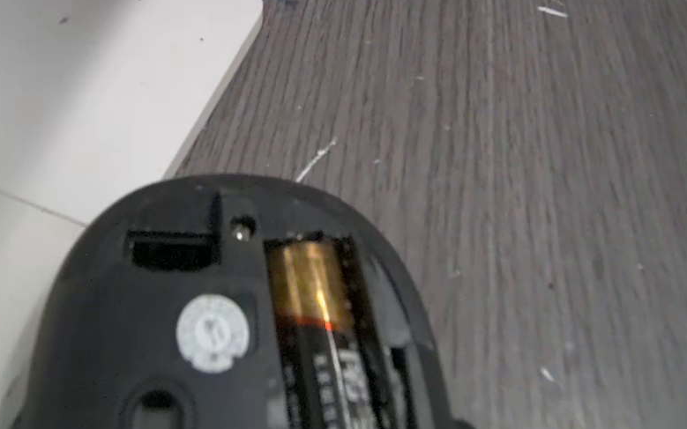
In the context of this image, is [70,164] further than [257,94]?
No

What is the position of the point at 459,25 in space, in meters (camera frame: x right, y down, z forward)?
(0.034, -0.055, 0.185)

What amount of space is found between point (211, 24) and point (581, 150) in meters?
0.101

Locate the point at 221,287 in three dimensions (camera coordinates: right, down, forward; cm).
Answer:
(-1.7, 0.9, 8.2)

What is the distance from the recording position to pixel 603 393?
126 mm

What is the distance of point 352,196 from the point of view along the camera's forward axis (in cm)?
14.1

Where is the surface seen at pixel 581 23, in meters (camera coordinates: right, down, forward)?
(0.070, -0.056, 0.193)

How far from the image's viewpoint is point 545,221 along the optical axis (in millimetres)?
147

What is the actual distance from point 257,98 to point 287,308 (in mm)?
83

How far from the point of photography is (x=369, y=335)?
0.282 feet

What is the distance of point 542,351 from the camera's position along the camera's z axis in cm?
12.9

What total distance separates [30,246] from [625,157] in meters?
0.143

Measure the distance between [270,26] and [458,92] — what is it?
5.7 centimetres

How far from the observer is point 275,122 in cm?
15.1

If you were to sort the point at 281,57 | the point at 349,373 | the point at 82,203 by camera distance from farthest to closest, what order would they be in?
the point at 281,57, the point at 82,203, the point at 349,373

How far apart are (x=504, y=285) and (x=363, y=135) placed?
0.151ft

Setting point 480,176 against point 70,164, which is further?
point 480,176

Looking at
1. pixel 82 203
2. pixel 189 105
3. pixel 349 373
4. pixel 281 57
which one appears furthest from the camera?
pixel 281 57

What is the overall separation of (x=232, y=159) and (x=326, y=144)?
2.4cm

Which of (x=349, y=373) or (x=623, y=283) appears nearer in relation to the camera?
(x=349, y=373)

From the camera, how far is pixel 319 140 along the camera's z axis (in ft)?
0.492

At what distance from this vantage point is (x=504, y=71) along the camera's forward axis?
175 mm

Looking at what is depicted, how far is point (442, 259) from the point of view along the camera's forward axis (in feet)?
0.447
